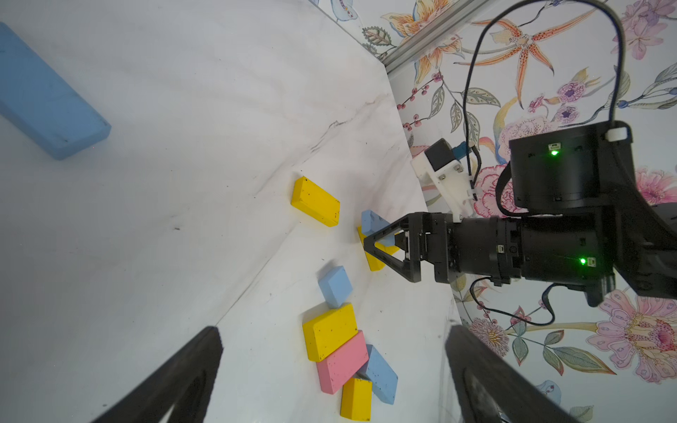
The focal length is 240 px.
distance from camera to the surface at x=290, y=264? 230 millimeters
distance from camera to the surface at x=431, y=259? 237 millimeters
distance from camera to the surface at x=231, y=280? 184 millimeters
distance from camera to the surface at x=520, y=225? 206 millimeters
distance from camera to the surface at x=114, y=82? 160 millimeters
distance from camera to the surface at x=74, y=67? 147 millimeters
